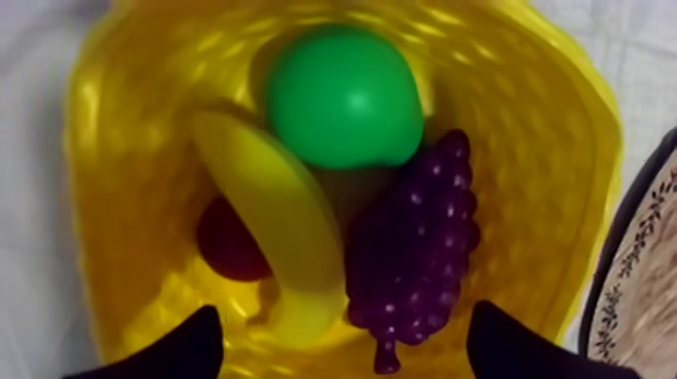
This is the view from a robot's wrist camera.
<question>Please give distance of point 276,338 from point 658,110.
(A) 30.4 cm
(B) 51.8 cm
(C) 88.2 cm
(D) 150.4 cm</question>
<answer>(A) 30.4 cm</answer>
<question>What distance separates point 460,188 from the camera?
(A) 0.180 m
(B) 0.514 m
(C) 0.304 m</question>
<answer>(A) 0.180 m</answer>
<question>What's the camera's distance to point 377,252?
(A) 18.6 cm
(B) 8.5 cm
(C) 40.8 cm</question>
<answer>(A) 18.6 cm</answer>
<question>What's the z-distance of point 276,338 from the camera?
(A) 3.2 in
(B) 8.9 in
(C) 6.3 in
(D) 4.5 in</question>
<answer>(B) 8.9 in</answer>
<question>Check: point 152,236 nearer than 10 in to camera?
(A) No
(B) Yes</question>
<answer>(B) Yes</answer>
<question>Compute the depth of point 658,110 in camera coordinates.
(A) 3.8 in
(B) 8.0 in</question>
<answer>(B) 8.0 in</answer>
